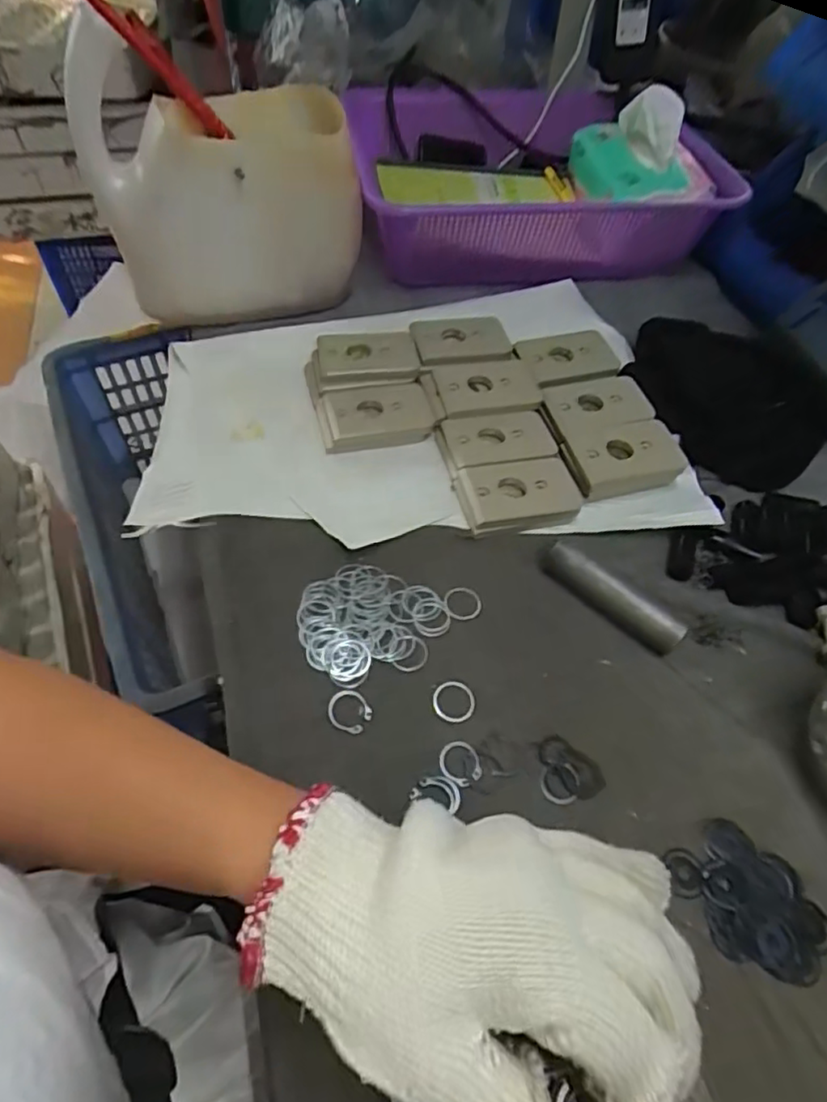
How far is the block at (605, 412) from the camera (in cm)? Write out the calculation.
Endpoints: (546, 418), (643, 394)
Physical size ≈ 7.7 cm
Size in the image = √((643 - 546)² + (418 - 394)²) = 100 px
Focal length ≈ 630 px
Depth = focal length · physical size / size in the image = 630 · 7.7 / 100 = 48.5 cm
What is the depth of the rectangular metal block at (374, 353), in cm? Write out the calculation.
Endpoints: (317, 359), (417, 354)
Physical size ≈ 8.1 cm
Size in the image = √((417 - 317)² + (359 - 354)²) = 100 px
Depth = focal length · physical size / size in the image = 630 · 8.1 / 100 = 51.0 cm
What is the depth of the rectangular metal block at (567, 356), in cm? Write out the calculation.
Endpoints: (514, 346), (621, 367)
Physical size ≈ 8.8 cm
Size in the image = √((621 - 514)² + (367 - 346)²) = 109 px
Depth = focal length · physical size / size in the image = 630 · 8.8 / 109 = 50.9 cm
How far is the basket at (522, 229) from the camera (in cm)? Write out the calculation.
Endpoints: (362, 185), (750, 185)
Physical size ≈ 38.7 cm
Size in the image = 750 - 362 = 388 px
Depth = focal length · physical size / size in the image = 630 · 38.7 / 388 = 62.8 cm
